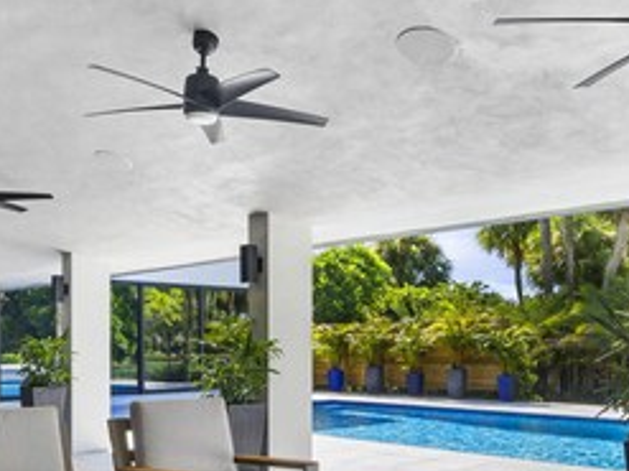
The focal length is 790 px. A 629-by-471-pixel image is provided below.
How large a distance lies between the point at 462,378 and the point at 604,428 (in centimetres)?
447

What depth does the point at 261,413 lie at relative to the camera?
22.5ft

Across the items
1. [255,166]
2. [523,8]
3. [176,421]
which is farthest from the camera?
[255,166]

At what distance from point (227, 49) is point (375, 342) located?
42.1ft

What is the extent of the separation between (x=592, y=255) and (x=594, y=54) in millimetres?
14181

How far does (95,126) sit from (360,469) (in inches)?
149

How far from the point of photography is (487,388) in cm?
1496

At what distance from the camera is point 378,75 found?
4.47 metres

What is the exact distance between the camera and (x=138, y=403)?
4.21 metres

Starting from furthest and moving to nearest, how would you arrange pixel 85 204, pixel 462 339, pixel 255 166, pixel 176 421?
pixel 462 339 → pixel 85 204 → pixel 255 166 → pixel 176 421

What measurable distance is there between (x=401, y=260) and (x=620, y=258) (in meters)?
6.21

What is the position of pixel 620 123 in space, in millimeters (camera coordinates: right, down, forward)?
(1754, -622, 4620)

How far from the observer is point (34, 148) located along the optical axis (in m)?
6.28

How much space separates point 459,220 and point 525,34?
11.6 feet

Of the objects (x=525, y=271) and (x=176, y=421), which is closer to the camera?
(x=176, y=421)

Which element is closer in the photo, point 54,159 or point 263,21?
point 263,21

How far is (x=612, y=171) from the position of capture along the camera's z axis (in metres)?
5.52

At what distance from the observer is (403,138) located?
531 centimetres

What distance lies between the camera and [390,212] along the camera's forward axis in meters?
7.22

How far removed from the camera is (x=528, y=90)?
14.4 ft

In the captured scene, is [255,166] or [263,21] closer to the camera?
[263,21]

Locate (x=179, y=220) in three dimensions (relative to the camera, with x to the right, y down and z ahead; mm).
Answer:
(-1332, -122, 7854)

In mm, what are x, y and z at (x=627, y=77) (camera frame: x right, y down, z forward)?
(1576, -774, 4077)
